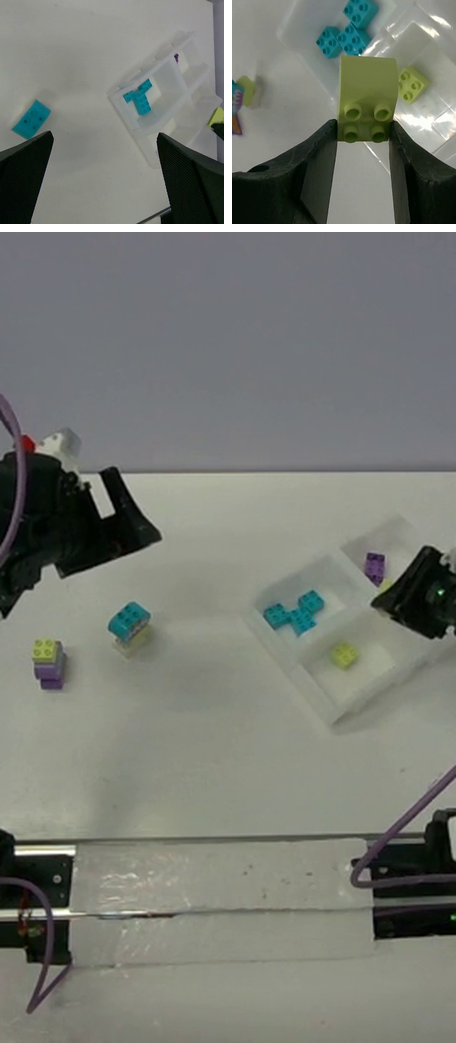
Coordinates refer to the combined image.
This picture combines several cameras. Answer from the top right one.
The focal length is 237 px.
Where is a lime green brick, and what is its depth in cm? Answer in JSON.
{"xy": [367, 96], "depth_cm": 12.0}
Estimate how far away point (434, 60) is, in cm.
26.1
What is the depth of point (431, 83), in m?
0.269
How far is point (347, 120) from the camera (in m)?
0.126
